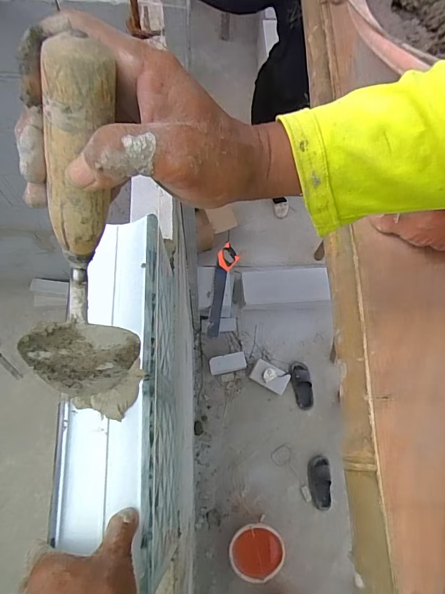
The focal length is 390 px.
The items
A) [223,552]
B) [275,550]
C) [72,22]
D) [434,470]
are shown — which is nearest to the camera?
[72,22]

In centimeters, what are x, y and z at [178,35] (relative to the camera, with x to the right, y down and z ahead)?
(-6.8, -40.8, 61.5)

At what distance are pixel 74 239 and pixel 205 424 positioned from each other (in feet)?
7.010

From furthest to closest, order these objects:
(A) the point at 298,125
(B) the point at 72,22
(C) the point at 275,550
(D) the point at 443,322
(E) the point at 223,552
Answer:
(E) the point at 223,552, (C) the point at 275,550, (D) the point at 443,322, (A) the point at 298,125, (B) the point at 72,22

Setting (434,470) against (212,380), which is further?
(212,380)

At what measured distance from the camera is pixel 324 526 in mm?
2066

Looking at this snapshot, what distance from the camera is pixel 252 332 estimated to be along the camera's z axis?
7.837 feet

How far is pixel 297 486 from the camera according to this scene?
214.4 cm

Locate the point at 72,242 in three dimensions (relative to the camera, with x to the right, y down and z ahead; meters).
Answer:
(-0.085, -0.031, 0.225)

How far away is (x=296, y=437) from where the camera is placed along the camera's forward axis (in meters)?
2.229

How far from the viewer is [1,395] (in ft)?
7.221

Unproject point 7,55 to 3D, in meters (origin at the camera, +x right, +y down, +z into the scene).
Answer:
(-0.565, -0.632, 1.033)

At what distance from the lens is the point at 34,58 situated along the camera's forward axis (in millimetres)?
177

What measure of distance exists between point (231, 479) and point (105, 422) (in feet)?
6.472

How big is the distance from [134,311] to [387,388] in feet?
0.923

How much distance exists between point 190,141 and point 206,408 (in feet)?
7.170

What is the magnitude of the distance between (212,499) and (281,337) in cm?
97.4

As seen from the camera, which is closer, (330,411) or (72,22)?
(72,22)

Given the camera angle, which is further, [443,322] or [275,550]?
[275,550]

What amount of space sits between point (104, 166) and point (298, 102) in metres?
1.889

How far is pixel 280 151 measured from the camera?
8.81 inches

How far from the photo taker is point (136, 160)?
0.176m

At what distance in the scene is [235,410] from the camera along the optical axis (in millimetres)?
2266
